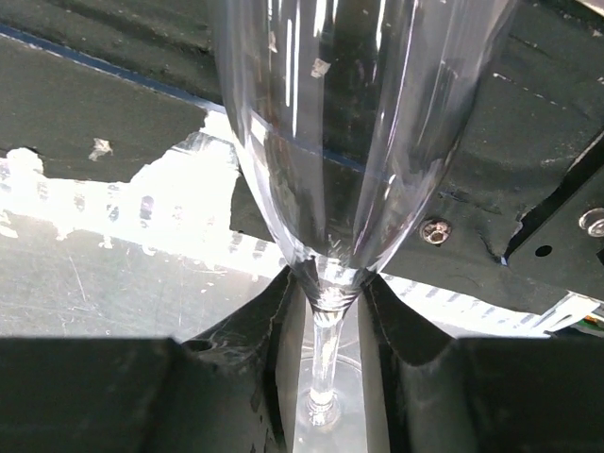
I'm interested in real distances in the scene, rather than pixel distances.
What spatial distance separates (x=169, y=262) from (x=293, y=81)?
0.342 ft

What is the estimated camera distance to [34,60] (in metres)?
0.115

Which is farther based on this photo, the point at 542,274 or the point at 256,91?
the point at 542,274

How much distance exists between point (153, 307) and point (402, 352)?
0.147 metres

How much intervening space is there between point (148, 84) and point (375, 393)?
101 millimetres

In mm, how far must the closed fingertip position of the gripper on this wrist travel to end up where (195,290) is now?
65

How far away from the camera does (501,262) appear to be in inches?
6.21

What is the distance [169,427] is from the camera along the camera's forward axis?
0.040 m

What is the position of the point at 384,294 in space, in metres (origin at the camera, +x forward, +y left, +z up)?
(0.108, -0.022, -0.018)

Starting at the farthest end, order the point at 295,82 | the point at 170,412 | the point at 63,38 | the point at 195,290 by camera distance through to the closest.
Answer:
1. the point at 195,290
2. the point at 63,38
3. the point at 295,82
4. the point at 170,412

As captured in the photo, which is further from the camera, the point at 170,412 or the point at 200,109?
the point at 200,109

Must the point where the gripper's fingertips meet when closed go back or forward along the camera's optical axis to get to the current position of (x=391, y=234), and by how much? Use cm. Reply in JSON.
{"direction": "back", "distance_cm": 3.8}

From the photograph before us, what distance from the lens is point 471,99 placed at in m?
0.109

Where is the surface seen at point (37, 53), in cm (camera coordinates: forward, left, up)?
(11.4, 6.9, 4.6)

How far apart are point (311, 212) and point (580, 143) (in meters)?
0.092

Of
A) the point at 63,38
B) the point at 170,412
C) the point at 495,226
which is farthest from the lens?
the point at 495,226

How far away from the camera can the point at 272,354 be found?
75 millimetres

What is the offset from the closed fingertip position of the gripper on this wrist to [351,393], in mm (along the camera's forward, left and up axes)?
(88, -18, -81)

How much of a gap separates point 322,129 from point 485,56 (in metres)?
0.049

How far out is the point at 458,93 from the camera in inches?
3.95

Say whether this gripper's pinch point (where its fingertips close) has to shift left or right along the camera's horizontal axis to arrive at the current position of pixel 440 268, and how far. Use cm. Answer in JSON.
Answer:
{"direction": "right", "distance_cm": 4.6}

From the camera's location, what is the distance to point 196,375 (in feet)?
0.146

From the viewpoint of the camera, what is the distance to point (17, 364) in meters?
0.035

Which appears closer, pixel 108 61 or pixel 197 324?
pixel 108 61

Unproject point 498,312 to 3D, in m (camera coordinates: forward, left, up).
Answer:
(0.182, -0.092, -0.040)

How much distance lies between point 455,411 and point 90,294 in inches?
7.07

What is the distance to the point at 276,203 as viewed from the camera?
0.358 feet
